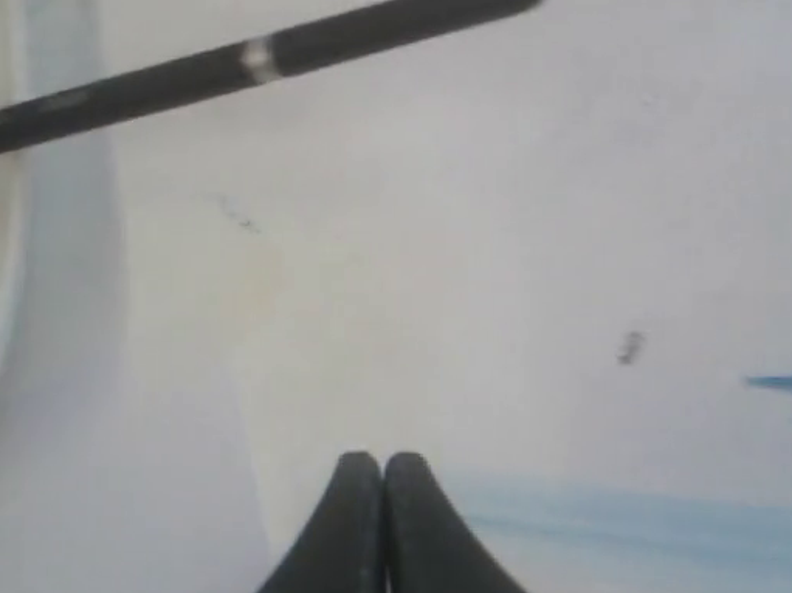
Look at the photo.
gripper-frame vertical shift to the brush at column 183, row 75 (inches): 2.5 up
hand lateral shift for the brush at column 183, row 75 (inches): 1.6 left
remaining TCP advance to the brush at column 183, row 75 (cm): 7.1
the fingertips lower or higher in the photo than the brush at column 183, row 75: lower
